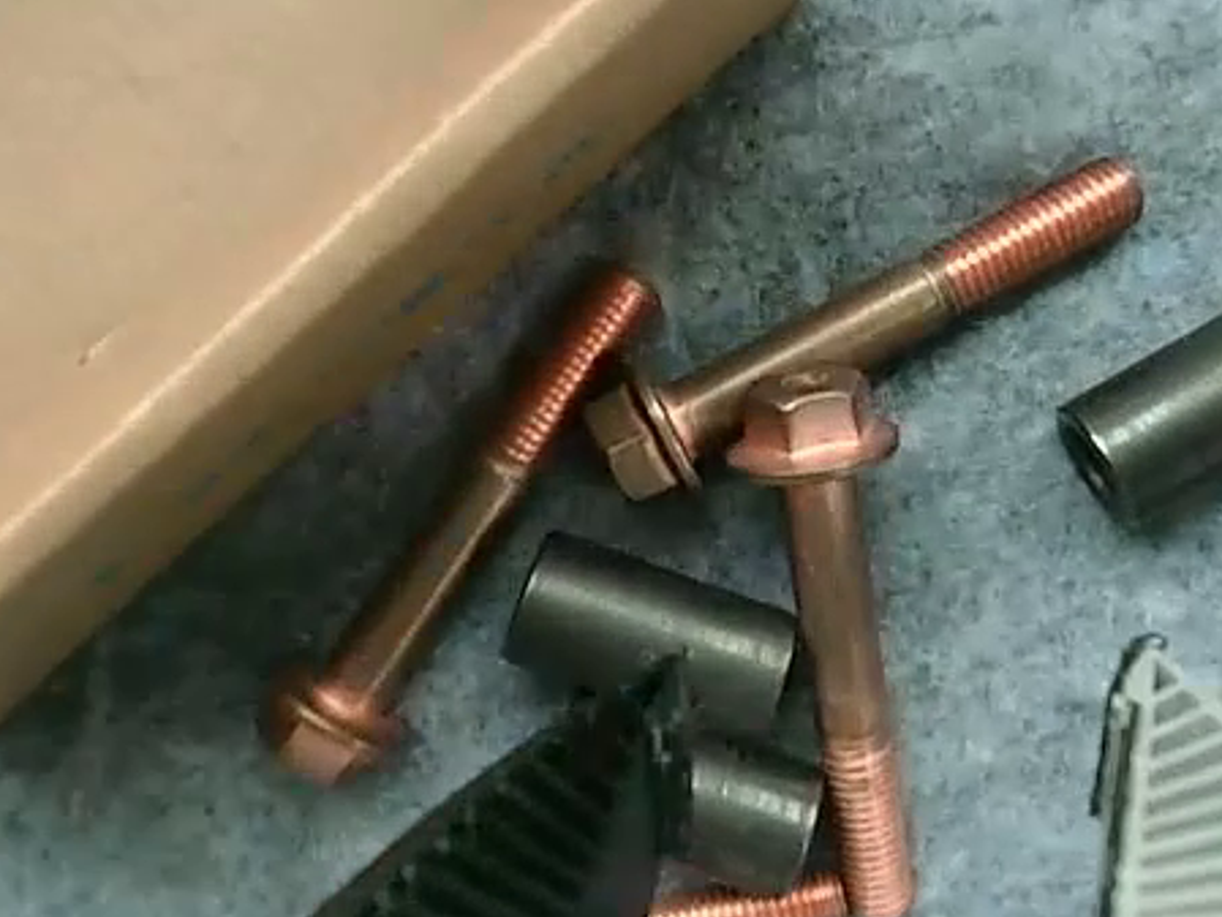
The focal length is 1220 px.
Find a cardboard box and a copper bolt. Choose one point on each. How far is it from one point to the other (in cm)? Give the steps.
Cardboard box: at (219, 118), depth ≈ 16.2 cm
Copper bolt: at (654, 431), depth ≈ 15.6 cm
Difference across the image ≈ 7.1 cm
Depth difference = 16.2 - 15.6 = 0.6 cm
Straight-line distance = sqrt(difference across the image^2 + depth difference^2) = sqrt(7.1^2 + 0.6^2) = 7.1 cm
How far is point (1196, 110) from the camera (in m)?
0.163
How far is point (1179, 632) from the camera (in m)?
0.169
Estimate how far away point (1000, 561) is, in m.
0.167
